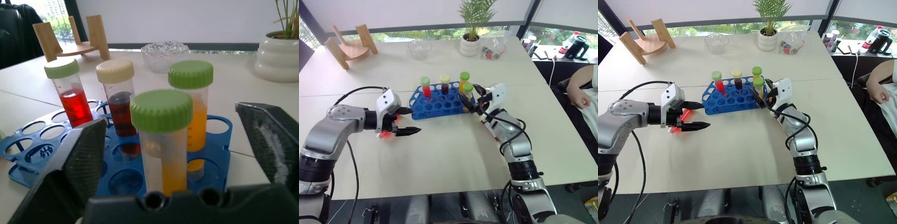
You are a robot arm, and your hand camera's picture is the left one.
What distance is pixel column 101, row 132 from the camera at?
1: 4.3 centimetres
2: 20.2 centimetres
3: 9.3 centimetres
3

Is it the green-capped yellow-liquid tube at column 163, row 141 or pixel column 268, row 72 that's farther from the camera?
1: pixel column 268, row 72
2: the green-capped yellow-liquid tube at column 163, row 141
1

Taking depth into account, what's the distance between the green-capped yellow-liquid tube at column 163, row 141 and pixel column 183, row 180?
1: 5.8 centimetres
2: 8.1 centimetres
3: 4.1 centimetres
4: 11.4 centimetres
3

